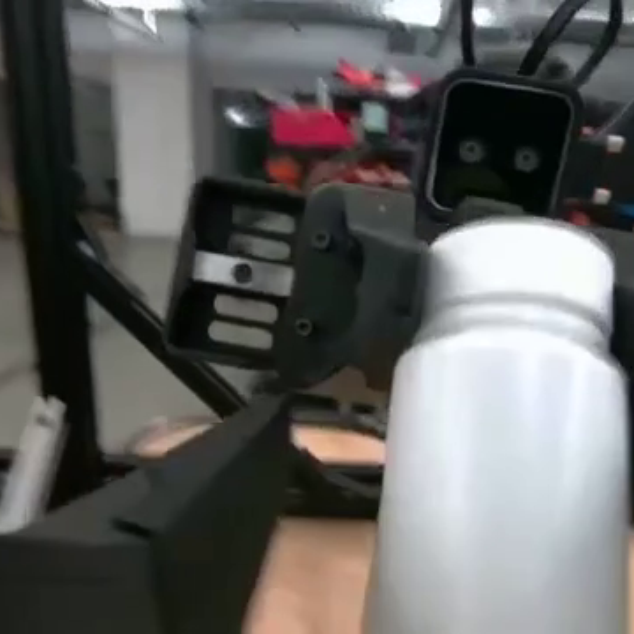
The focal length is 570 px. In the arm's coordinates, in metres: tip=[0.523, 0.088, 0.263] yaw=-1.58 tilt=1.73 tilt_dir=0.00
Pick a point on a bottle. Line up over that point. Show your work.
Bottle: pixel (501, 560)
Where the gripper would land: (450, 417)
Gap right in the picture ≈ 0.004 m
Gap up in the picture ≈ -0.034 m
Picture right, in the arm's axes = (cos(yaw), sin(yaw)) = (cos(-1.58), sin(-1.58)) = (-0.009, -1.000)
Picture up, in the arm's axes = (-sin(yaw), cos(yaw)) = (1.000, -0.009)
Move = gap right * picture right + gap up * picture up = 0.004 * (-0.009, -1.000) + (-0.034) * (1.000, -0.009) = (-0.034, -0.004) m
New position = tip + move = (0.523, 0.088) + (-0.034, -0.004) = (0.489, 0.084) m
Length of the move = sqrt((-0.034)^2 + (-0.004)^2) = 0.034 m
Already lined up (within 0.02 m)? 0.034 >= 0.02, so no
